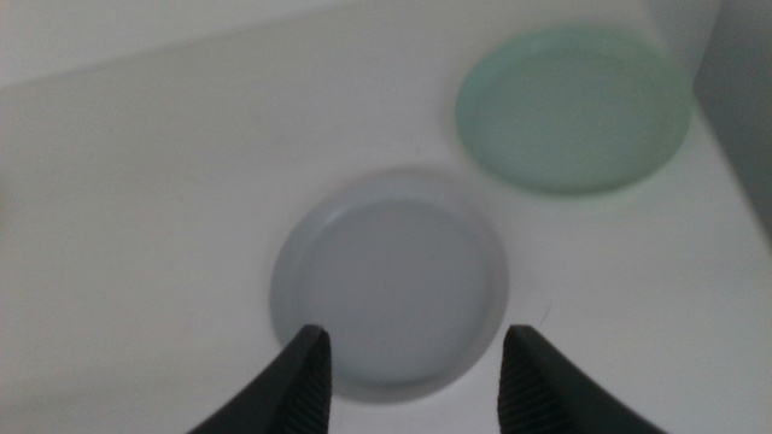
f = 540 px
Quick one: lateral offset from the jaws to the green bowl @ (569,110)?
0.146 m to the right
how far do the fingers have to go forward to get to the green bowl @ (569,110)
~0.359 m
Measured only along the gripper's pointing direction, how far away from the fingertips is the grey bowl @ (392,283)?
~0.274 m
